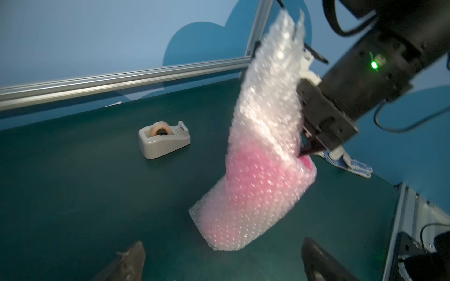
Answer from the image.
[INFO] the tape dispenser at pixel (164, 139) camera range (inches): 13.3
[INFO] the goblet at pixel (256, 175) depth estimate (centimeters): 14.1
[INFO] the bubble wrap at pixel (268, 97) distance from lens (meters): 0.126
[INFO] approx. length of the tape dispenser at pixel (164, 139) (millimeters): 107
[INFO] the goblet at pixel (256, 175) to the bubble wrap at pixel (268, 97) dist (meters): 0.064
